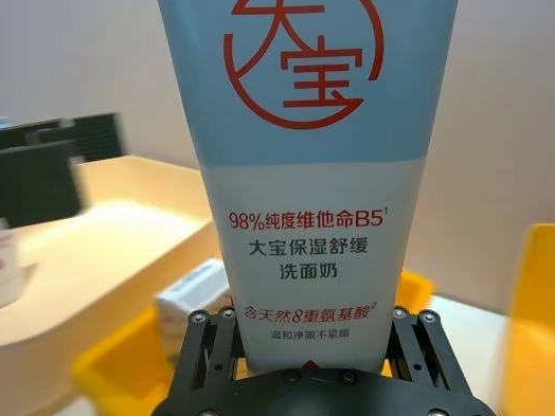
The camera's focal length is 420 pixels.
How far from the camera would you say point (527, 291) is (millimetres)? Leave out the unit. 413
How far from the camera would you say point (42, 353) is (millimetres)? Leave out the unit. 279
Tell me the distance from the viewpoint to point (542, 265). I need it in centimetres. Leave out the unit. 40.0
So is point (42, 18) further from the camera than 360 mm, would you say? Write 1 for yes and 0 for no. 1
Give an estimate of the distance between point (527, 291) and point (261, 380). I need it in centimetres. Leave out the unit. 39.1
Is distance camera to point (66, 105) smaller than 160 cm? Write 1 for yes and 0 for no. 1
